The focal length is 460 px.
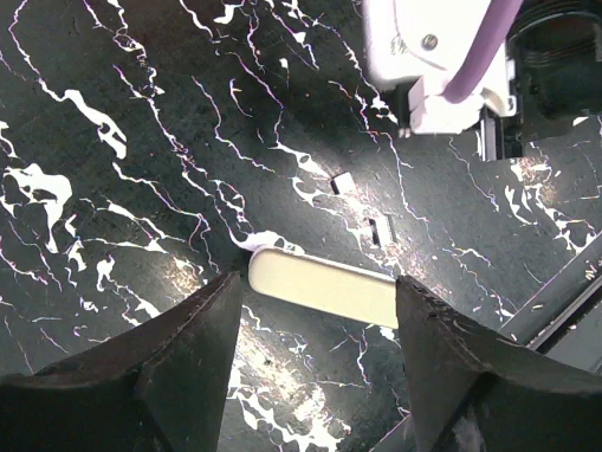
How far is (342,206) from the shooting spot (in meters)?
0.327

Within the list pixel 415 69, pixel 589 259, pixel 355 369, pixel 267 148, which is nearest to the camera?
pixel 415 69

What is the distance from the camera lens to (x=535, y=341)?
363 mm

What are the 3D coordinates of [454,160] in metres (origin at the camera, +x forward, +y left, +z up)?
(0.337, -0.114, 0.049)

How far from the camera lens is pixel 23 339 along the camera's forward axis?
30.1 cm

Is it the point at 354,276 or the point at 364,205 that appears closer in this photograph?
the point at 354,276

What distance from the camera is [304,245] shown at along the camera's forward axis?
0.325 metres

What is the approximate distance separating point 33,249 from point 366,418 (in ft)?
0.844

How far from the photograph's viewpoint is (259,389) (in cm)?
32.8

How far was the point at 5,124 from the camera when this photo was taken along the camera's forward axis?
290 mm

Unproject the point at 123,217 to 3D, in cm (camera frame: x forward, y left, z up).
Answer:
(30.5, 11.5, 0.6)

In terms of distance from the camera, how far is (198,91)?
0.306 m

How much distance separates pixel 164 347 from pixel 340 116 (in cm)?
25.9

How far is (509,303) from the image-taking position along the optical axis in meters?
0.353

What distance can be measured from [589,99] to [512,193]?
0.166 metres

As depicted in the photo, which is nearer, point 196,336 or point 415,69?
point 196,336

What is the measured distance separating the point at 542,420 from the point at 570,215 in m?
0.360

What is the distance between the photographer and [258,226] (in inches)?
12.55

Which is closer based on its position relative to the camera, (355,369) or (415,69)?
(415,69)

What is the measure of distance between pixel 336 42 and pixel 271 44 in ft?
0.148

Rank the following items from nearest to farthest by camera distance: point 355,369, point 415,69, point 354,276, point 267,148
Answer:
point 415,69, point 354,276, point 267,148, point 355,369

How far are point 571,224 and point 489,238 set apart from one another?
7.4 centimetres

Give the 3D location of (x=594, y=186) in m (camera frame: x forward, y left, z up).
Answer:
(0.358, -0.236, 0.032)
